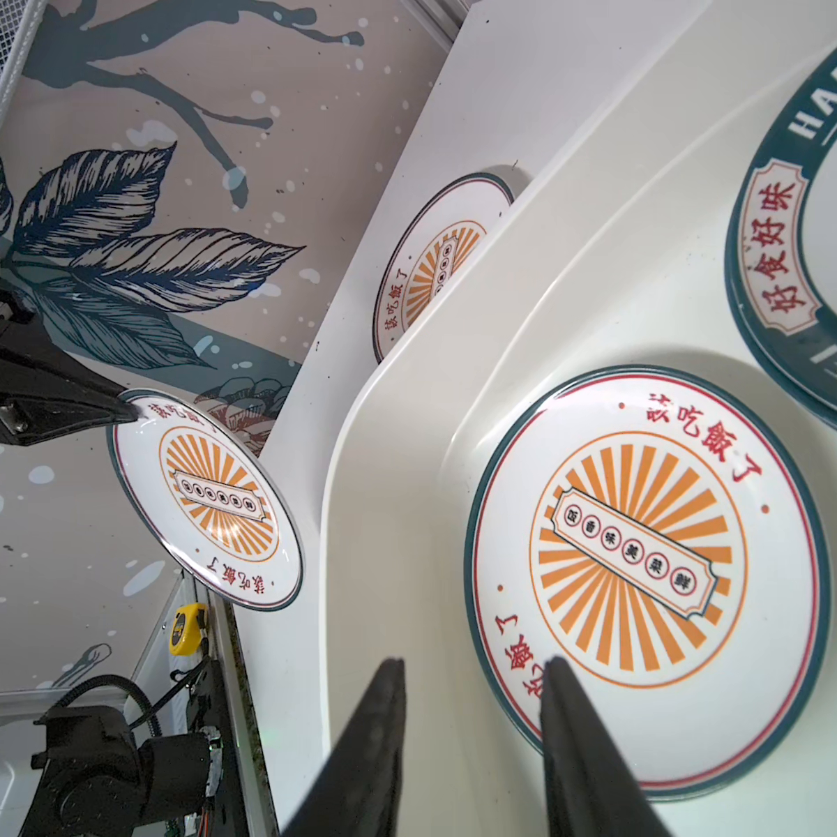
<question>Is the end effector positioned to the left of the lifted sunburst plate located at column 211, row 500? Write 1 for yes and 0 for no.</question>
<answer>0</answer>
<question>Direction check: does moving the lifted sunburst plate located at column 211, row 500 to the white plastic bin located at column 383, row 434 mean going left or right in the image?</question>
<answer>right</answer>
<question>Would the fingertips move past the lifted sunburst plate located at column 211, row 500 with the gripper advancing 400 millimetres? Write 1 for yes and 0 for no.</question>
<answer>1</answer>
